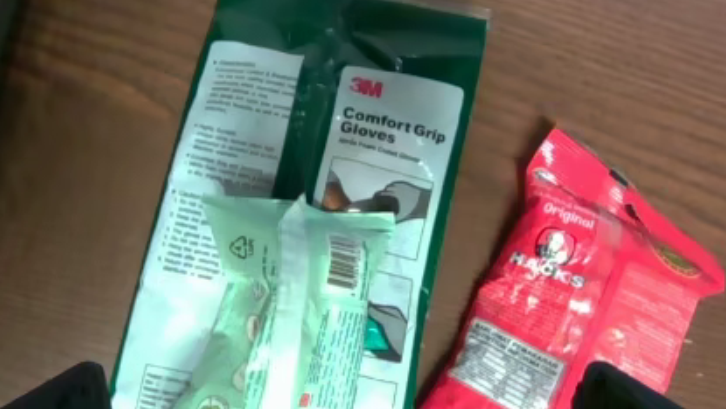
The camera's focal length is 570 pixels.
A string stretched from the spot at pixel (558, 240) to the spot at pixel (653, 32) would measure 158 millimetres.
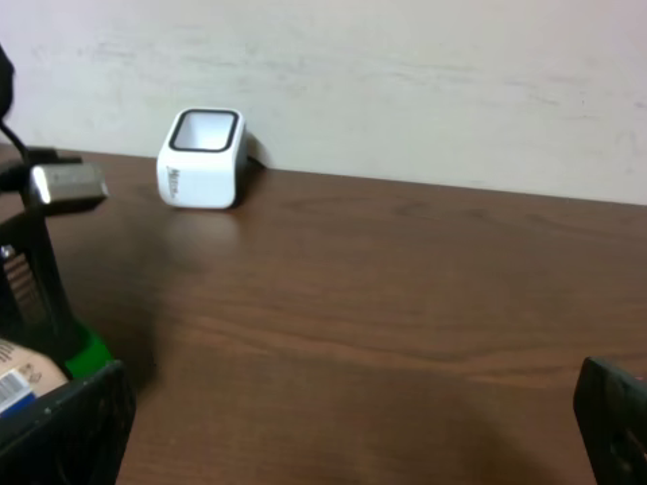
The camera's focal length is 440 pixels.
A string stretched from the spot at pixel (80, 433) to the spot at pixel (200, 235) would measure 401 millimetres.
